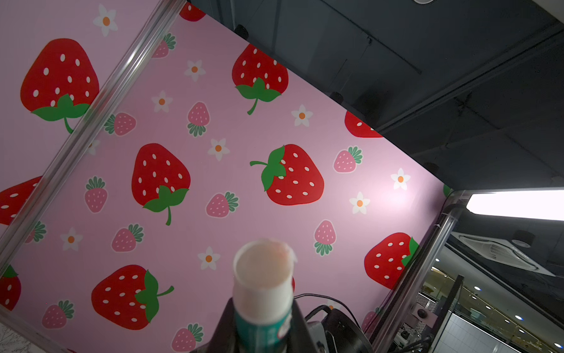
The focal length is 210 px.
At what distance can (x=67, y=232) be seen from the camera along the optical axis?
552mm

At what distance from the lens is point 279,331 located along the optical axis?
6.7cm

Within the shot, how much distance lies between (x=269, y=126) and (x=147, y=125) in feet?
1.157

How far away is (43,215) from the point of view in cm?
55.0

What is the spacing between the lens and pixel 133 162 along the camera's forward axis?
58.7 centimetres

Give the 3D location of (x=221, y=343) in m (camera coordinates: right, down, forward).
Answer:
(-0.019, 0.049, 0.064)

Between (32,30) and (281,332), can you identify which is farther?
(32,30)

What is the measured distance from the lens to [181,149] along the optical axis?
60.3 cm

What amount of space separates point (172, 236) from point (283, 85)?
52.2 cm

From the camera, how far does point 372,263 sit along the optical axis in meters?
0.637

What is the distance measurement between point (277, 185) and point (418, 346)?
0.476 meters

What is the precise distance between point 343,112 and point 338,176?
0.593 ft

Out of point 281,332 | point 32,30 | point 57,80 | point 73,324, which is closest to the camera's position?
point 281,332

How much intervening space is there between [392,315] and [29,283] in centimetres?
101.6

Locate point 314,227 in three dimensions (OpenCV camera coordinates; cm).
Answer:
(9.1, 13.9, 62.2)

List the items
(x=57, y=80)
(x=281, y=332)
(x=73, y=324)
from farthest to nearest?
(x=73, y=324) > (x=57, y=80) > (x=281, y=332)

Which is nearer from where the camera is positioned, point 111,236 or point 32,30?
point 32,30

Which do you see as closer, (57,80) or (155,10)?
(57,80)

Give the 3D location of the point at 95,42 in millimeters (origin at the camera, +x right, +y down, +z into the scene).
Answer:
(-457, -306, 505)

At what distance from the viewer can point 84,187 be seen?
1.863 ft

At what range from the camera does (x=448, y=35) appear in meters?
2.022

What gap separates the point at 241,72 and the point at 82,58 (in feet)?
1.270

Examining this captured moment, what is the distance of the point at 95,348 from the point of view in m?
0.533
